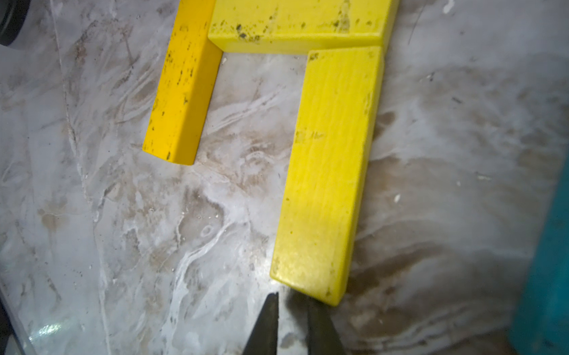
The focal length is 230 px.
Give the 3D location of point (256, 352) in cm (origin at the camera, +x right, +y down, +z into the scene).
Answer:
(-0.8, 4.7, 6.5)

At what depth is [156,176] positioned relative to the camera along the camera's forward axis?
0.153 metres

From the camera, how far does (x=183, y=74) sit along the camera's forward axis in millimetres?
126

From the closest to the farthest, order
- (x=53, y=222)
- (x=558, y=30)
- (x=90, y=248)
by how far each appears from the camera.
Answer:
(x=558, y=30)
(x=90, y=248)
(x=53, y=222)

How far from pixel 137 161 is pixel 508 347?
0.207 metres

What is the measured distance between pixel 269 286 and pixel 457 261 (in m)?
0.076

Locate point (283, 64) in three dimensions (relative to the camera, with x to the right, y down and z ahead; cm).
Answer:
(0.0, -5.3, 11.5)

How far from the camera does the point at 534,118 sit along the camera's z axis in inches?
2.72

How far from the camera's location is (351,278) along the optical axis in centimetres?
9.1

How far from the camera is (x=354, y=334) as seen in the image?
0.291 feet

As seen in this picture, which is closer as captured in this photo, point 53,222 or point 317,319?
point 317,319

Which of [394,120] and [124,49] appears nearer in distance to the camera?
[394,120]

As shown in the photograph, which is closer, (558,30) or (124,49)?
(558,30)

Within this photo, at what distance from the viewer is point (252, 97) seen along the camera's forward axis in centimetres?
12.2

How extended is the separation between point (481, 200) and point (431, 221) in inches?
0.64

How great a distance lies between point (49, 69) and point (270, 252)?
311 millimetres

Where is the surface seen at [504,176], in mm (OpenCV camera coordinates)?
(72, 0, 71)

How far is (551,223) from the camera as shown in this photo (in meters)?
0.062

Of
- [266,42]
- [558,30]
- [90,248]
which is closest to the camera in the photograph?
[558,30]

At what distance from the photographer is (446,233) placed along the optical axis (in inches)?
3.05

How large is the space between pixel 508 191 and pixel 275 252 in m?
0.083

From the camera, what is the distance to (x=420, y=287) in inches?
3.14

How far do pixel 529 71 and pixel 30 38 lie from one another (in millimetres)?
451
